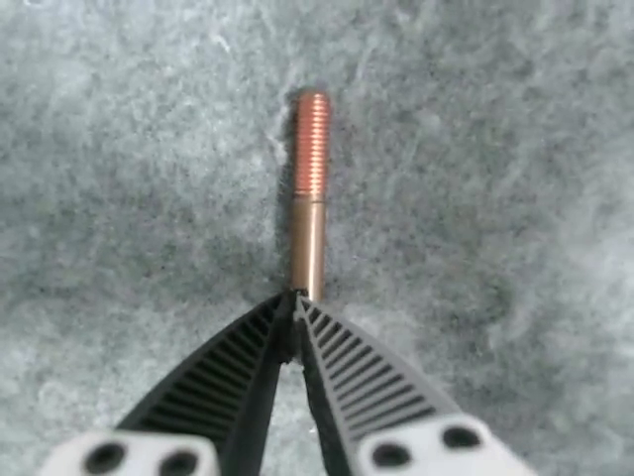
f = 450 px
what is distance of point (286, 21) to the camera
(in centimetres) A rough figure will do.
12
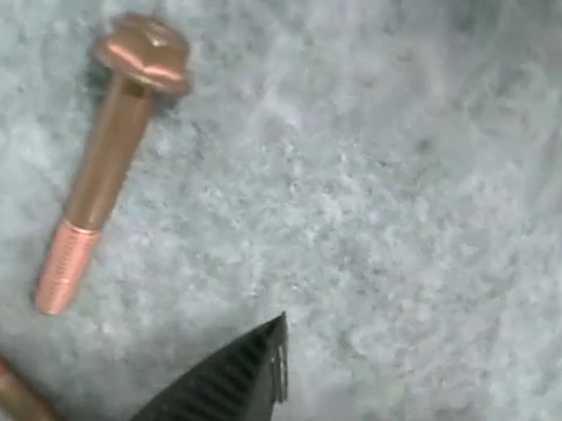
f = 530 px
what is distance of point (273, 289) to the camera
(in centimetres) A rough figure will do.
14
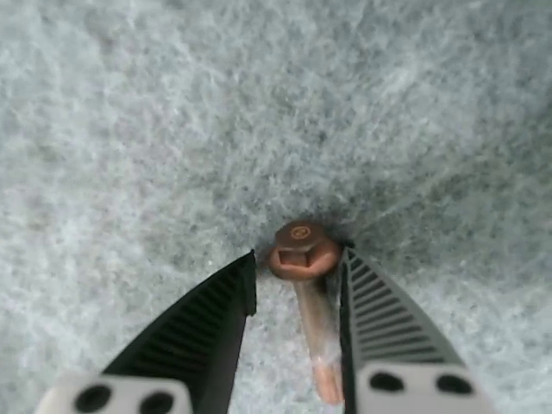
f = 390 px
what is distance of point (74, 147) to the camera
(in centimetres) A rough figure will do.
11
